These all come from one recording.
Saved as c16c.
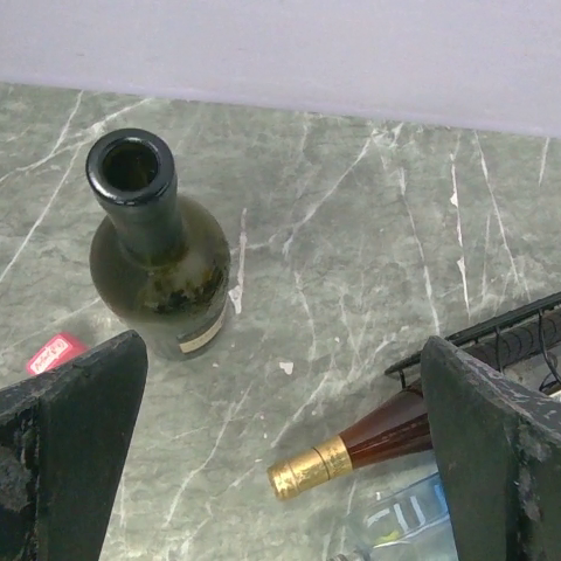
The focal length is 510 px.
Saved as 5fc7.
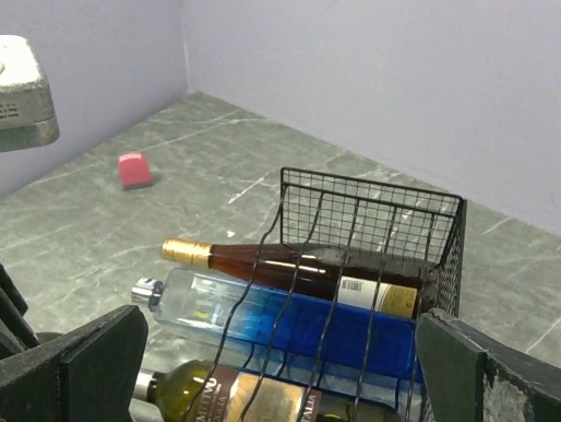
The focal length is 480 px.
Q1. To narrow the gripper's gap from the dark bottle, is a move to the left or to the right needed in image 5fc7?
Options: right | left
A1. right

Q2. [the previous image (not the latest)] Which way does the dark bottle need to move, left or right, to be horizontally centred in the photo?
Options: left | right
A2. right

